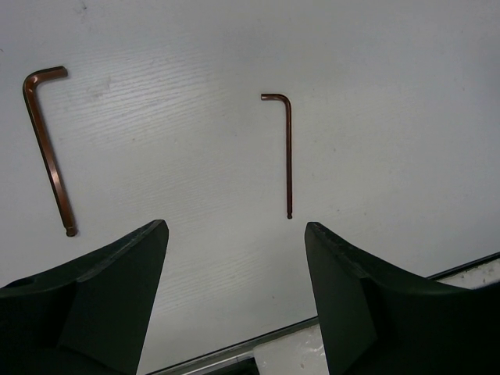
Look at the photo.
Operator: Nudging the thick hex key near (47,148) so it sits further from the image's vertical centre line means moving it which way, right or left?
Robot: left
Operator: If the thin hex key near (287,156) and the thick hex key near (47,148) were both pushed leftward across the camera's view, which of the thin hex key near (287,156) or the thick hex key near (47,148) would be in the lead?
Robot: the thick hex key
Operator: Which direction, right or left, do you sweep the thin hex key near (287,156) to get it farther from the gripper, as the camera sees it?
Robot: right
